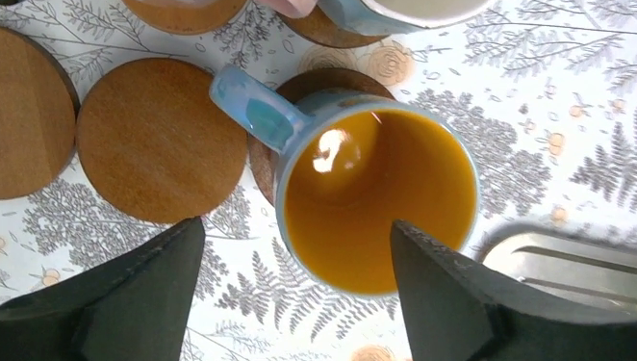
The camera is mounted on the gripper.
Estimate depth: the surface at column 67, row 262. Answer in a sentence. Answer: Relative to the camera, the surface at column 67, row 262 sits at a depth of 28.7 cm.
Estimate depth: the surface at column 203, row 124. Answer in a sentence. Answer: Relative to the camera, the surface at column 203, row 124 sits at a depth of 26.4 cm.
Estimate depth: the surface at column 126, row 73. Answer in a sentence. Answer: Relative to the camera, the surface at column 126, row 73 sits at a depth of 24.9 cm.
